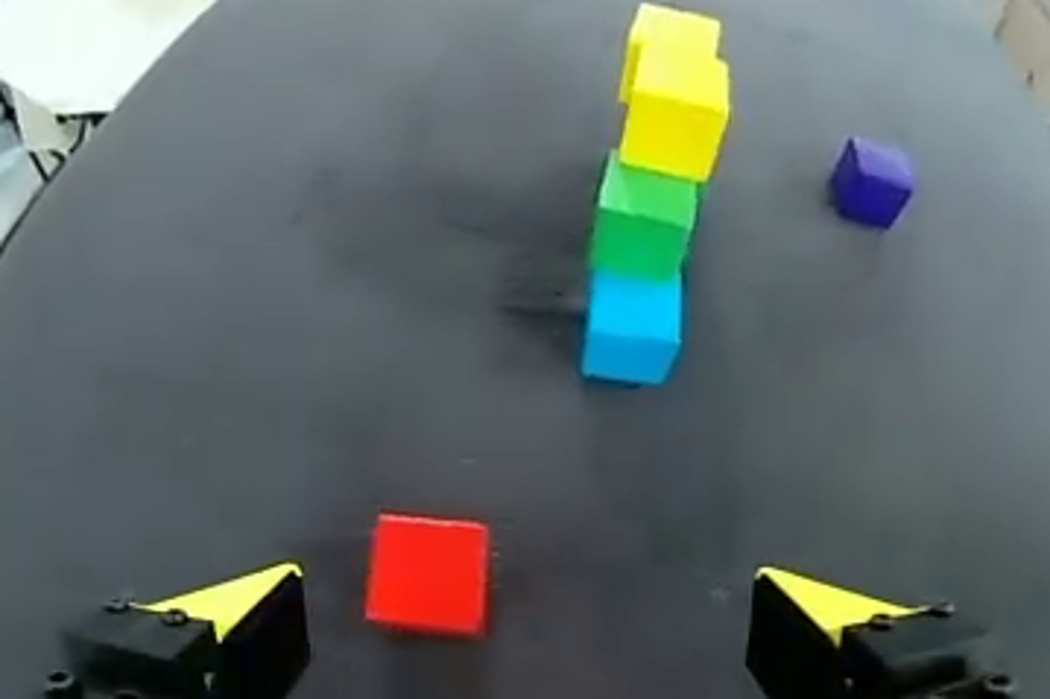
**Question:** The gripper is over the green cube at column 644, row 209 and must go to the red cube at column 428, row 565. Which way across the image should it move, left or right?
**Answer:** left

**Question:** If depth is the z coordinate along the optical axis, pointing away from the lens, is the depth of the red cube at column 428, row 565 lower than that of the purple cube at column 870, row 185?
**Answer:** yes

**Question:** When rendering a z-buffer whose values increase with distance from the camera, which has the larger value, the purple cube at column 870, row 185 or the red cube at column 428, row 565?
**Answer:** the purple cube

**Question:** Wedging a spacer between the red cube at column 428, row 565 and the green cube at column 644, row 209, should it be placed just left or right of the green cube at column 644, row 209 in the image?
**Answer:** left

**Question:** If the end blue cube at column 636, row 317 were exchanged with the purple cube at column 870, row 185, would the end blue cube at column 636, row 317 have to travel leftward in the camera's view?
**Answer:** no

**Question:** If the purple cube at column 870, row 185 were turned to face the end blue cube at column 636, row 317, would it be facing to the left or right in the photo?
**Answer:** left

